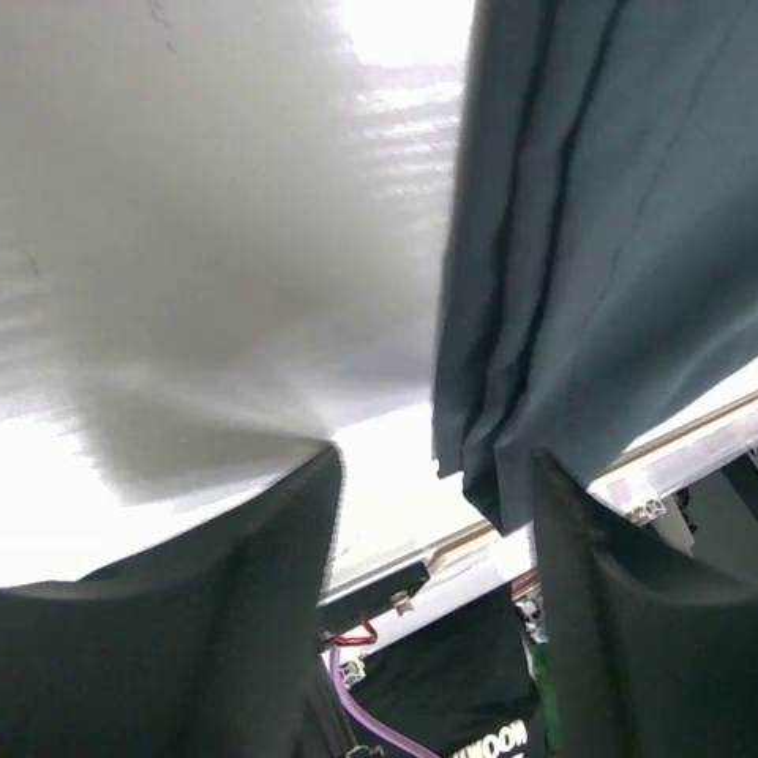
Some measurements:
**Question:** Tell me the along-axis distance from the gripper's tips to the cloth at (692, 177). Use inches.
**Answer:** 0.8in.

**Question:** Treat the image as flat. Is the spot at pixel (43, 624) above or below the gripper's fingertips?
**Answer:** Below.

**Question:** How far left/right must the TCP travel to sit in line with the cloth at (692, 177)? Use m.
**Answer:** Right by 0.049m.

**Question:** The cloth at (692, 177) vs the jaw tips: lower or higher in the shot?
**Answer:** Higher.

